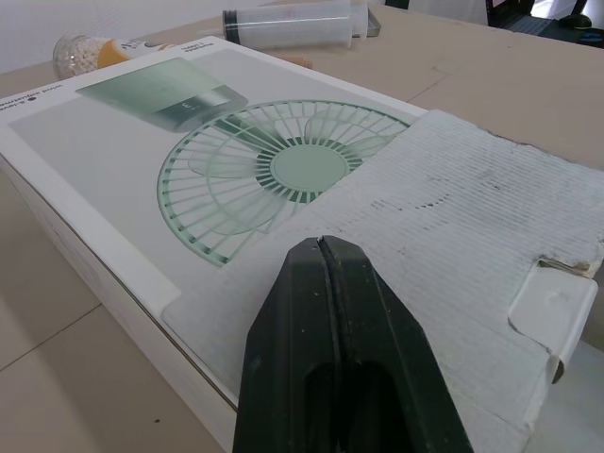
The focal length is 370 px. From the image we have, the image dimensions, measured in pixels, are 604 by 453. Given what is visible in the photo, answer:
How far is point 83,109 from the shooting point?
0.17m

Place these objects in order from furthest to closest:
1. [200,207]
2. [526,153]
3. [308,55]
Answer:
[308,55]
[526,153]
[200,207]

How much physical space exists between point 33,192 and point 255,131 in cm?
8.8

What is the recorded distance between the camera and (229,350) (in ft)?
0.28

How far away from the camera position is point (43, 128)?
0.522 ft

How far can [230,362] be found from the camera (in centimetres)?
8.5

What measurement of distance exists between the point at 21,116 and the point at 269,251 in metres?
0.14

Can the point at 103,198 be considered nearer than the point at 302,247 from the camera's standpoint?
No

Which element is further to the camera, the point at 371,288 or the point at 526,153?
the point at 526,153

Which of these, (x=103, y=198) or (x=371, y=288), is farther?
(x=103, y=198)

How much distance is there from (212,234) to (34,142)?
0.327 ft

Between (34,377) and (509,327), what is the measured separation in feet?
0.62

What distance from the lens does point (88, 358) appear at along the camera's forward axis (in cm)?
16.9

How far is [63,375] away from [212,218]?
11.3 cm

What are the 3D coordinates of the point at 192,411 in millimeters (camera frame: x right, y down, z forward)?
(-45, 76, 148)

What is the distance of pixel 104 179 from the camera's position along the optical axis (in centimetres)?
13.4

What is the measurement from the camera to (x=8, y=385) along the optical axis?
159mm

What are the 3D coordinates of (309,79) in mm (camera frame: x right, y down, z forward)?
(3, -78, 198)

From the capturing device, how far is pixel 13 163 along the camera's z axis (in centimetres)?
14.2

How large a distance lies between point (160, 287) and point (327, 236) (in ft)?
0.16

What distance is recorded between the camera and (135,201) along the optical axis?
12.6 cm

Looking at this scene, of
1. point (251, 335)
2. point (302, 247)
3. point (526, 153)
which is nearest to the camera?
point (251, 335)

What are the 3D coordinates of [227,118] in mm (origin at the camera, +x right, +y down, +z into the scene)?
(-34, -48, 167)
